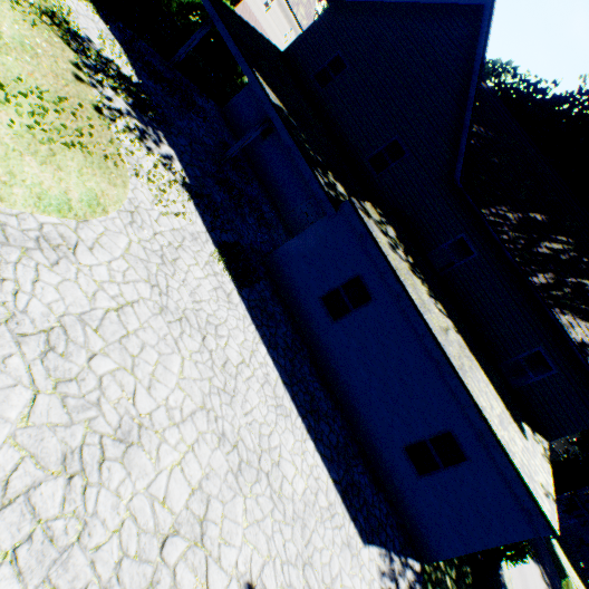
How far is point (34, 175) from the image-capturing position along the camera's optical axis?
18.0ft

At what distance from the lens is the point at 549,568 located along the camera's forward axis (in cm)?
2913

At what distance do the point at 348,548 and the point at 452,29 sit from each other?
18195 mm

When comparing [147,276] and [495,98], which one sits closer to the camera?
[147,276]

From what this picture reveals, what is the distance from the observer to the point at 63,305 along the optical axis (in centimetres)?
474

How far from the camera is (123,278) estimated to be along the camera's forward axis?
19.7ft

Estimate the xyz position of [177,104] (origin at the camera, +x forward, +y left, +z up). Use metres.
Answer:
(13.14, 4.38, 7.08)

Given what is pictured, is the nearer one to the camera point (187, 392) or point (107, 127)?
point (187, 392)

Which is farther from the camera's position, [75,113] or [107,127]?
[107,127]

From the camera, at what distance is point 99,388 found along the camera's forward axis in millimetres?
4565

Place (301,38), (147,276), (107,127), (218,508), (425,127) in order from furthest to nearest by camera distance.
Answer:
(301,38) > (425,127) > (107,127) > (147,276) > (218,508)

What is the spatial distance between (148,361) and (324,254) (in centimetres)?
707

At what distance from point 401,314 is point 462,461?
4.28 m

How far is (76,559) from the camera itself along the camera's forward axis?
3.41 meters

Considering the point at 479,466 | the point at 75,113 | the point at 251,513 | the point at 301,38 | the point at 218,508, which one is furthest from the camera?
the point at 301,38

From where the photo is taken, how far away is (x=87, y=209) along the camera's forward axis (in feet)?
20.1

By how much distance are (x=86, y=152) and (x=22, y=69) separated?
72.5 inches

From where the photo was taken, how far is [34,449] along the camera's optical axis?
3585 millimetres

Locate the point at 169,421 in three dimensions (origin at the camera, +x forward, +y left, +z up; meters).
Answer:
(5.24, 1.89, -1.89)

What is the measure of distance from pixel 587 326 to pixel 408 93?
11412mm

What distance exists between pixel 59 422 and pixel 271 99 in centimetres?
1144

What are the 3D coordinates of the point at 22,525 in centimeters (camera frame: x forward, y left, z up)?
(319, 254, -216)

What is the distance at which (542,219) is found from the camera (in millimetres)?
15492
